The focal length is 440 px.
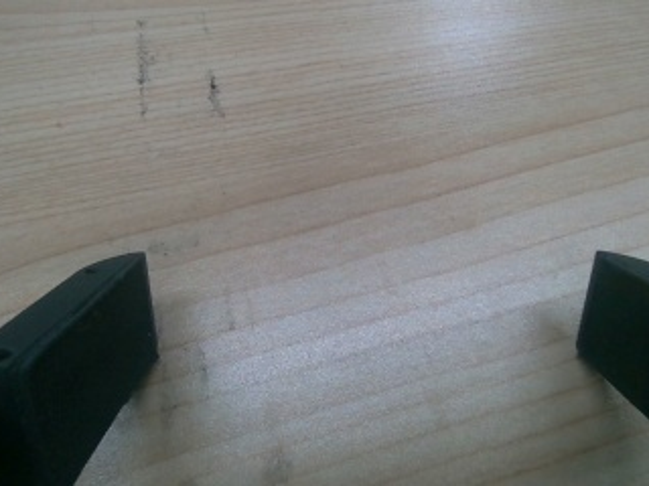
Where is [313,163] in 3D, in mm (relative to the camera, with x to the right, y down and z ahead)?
(-3, -22, 120)

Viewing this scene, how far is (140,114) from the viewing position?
0.417ft

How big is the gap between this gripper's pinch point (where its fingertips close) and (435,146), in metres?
0.042

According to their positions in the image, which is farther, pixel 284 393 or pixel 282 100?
pixel 282 100

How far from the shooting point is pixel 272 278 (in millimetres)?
105

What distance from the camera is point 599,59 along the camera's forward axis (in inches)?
5.39

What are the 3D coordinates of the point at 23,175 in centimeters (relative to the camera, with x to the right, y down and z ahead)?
(-8.2, -1.8, 11.8)

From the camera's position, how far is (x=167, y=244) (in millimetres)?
109

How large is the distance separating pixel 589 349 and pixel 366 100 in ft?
0.283

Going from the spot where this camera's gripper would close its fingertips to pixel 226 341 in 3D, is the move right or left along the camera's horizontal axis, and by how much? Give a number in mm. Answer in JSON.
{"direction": "left", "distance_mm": 30}

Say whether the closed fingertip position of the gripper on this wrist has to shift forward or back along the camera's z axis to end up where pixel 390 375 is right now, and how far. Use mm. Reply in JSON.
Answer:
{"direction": "back", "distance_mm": 18}

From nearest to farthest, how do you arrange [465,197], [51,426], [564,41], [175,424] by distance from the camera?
1. [51,426]
2. [175,424]
3. [465,197]
4. [564,41]

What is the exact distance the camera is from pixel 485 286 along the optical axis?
104 millimetres

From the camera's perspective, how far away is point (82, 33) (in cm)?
14.2

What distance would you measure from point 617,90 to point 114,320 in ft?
0.486

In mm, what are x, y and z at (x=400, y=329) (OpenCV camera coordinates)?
(17, 20, 100)

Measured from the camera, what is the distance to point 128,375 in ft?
0.258

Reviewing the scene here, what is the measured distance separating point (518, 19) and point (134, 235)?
5.40 inches

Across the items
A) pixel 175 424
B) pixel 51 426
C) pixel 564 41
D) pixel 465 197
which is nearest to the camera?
pixel 51 426

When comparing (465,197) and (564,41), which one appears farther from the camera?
(564,41)

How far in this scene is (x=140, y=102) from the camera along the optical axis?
0.129 metres

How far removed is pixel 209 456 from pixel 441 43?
0.133 meters

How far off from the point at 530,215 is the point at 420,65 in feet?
0.188

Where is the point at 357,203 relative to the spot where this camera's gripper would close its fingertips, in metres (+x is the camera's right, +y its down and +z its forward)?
(0.001, -0.018, 0.000)

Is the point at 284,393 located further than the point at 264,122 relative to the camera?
No

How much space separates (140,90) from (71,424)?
10.1 cm

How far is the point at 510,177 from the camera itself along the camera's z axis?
0.118 m
